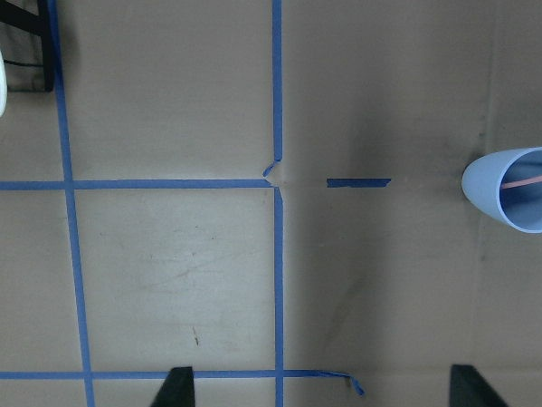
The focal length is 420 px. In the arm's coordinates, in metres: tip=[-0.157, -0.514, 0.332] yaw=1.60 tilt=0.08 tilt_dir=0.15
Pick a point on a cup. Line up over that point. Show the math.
Cup: pixel (537, 208)
Spot straight below the gripper: (300, 216)
Error right in the picture: about 0.242 m
Error up in the picture: about 0.018 m
Picture right, in the arm's axes = (cos(yaw), sin(yaw)) = (cos(1.60), sin(1.60)) = (-0.029, 1.000)
Picture up, in the arm's axes = (-sin(yaw), cos(yaw)) = (-1.000, -0.029)
Move = error right * picture right + error up * picture up = 0.242 * (-0.029, 1.000) + 0.018 * (-1.000, -0.029) = (-0.025, 0.241) m
Goal = tip + move = (-0.157, -0.514) + (-0.025, 0.241) = (-0.182, -0.273) m
Length of the move = sqrt((-0.025)^2 + 0.241^2) = 0.242 m
Lined up before the move (within 0.02 m)? 0.242 >= 0.02, so no
